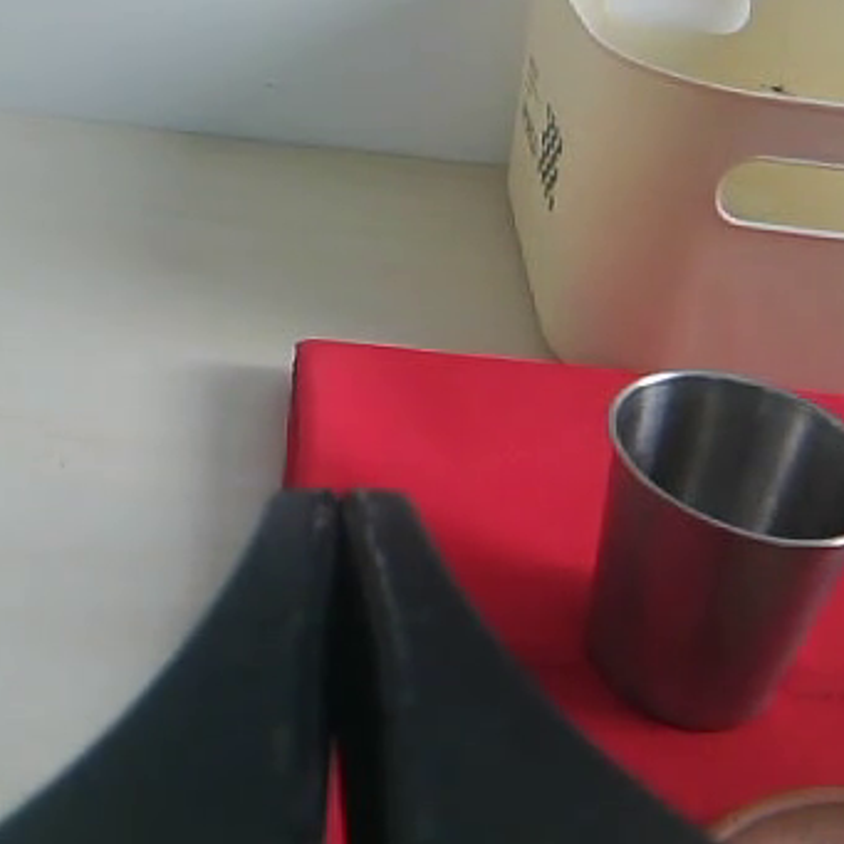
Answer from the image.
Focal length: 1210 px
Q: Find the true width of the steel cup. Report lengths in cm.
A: approx. 6 cm
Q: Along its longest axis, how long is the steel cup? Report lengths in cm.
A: approx. 10 cm
